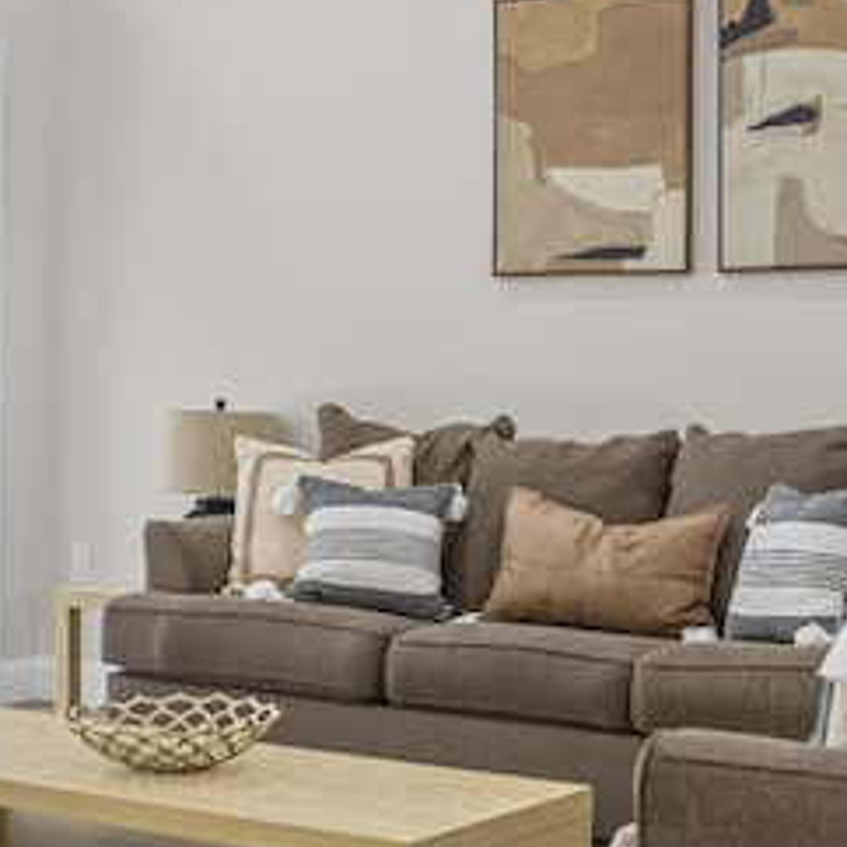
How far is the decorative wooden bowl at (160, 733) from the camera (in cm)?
356.2
